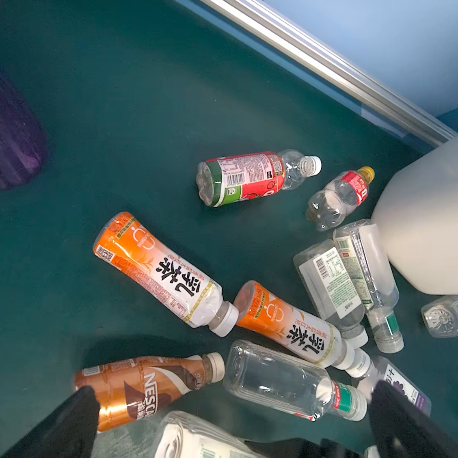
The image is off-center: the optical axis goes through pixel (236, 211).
Write the position of the white-green label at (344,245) relative to the camera as x, y, z, in m, using the axes x right, y down, z forward. [0.175, 0.017, 0.428]
Please provide the x, y, z coordinates, in m, of the orange-label bottle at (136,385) in a frame centered at the closed fingertips of the gripper and aligned with the camera (x right, y down, z forward). [-0.098, 0.092, 0.183]
